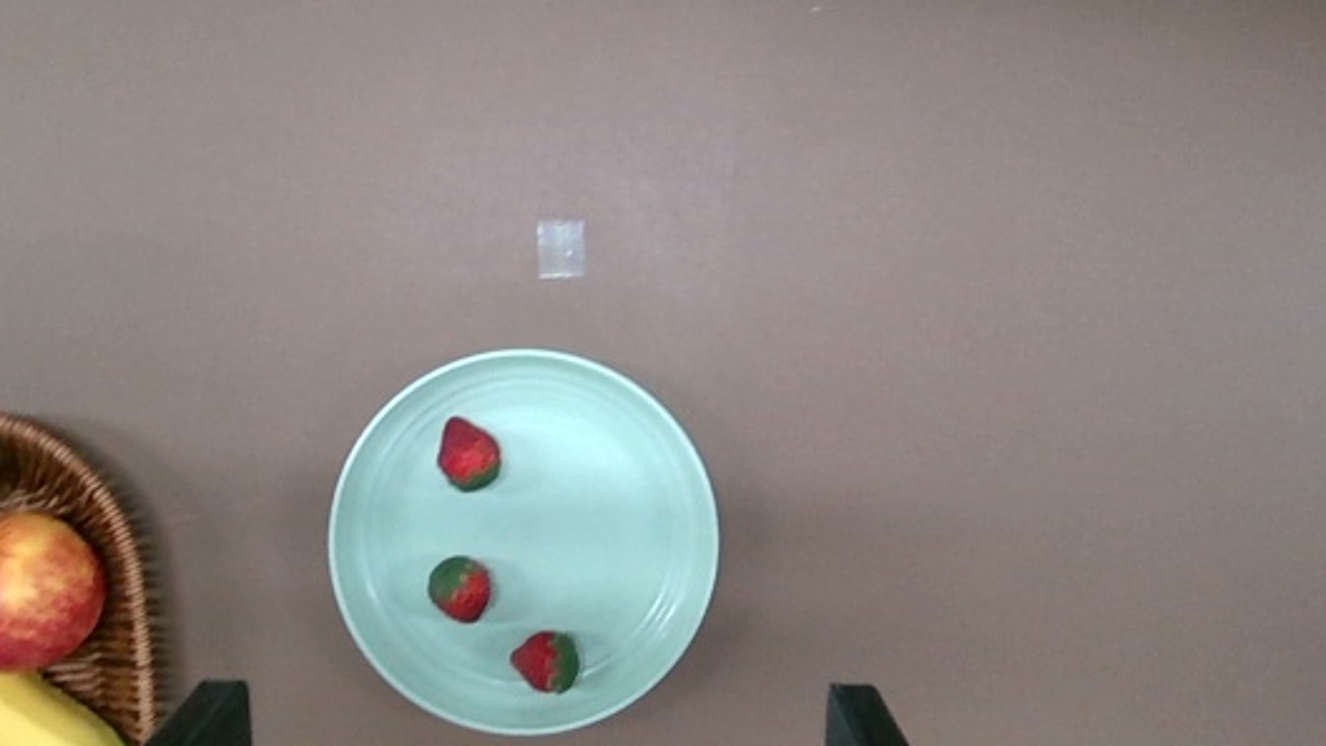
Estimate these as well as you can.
(1) Could you tell me whether the pale mint-green round plate near 591,528 would fit into a gap 14 in wide?
Solution: Yes.
(2) i need the depth for the strawberry near 548,659
(Unit: inches) No need to be exact.
Solution: 19 in from the camera.
(3) Please tell me the depth of the wicker basket near 38,475 as seen from the camera. (Unit: inches) No need to be exact.
Solution: Maybe 20 in.
(4) The pale mint-green round plate near 591,528 is how far from the camera, in inches? No need to be exact.
Solution: The depth is 20 in.
